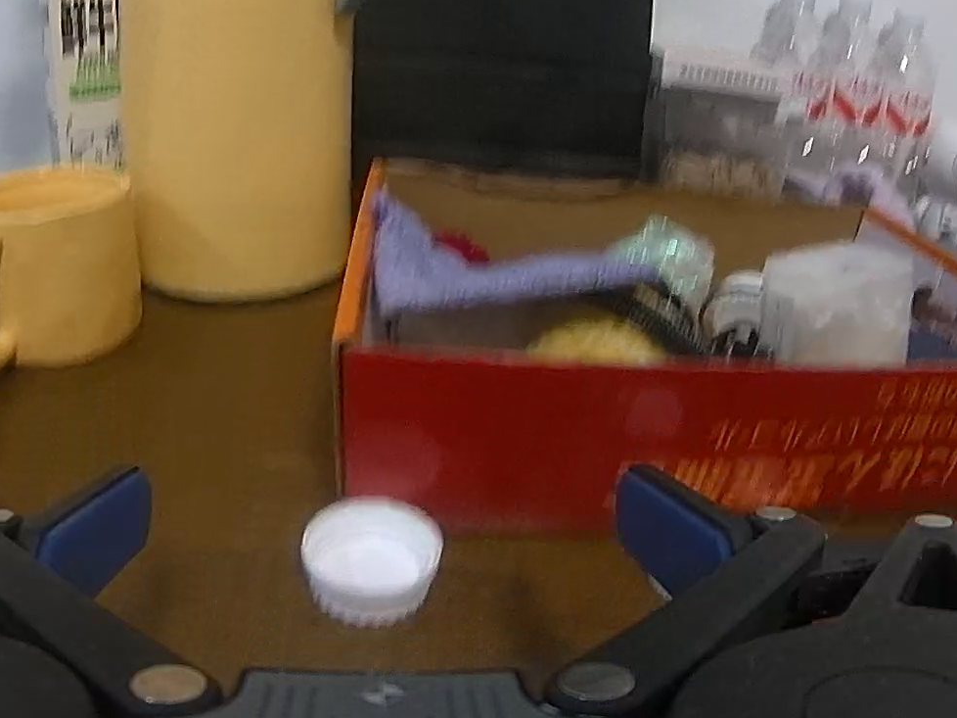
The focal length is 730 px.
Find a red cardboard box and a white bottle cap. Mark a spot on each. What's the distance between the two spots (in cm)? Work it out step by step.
Red cardboard box: pixel (684, 431), depth ≈ 21.0 cm
White bottle cap: pixel (371, 560), depth ≈ 20.0 cm
Difference in the image plane ≈ 10.2 cm
Depth difference = 21.0 - 20.0 = 1.0 cm
Distance = √(difference in the image plane² + depth difference²) = √(10.2² + 1.0²) = 10.2 cm
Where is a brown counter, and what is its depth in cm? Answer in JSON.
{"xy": [214, 421], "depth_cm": 29.4}
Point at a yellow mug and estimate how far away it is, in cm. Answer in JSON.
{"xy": [38, 274], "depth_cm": 30.9}
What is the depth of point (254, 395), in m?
0.314
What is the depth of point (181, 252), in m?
0.392
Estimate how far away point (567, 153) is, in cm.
51.2
